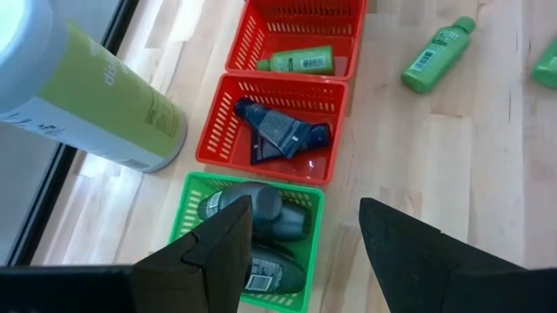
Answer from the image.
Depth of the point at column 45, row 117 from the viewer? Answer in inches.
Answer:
about 9.3 in
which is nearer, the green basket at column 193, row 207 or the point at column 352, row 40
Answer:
the green basket at column 193, row 207
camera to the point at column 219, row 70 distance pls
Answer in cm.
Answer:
about 41.4 cm
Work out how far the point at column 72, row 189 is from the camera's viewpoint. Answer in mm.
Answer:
about 416 mm
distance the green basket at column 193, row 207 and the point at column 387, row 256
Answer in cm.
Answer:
about 26.2 cm
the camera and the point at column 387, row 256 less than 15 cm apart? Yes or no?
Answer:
yes
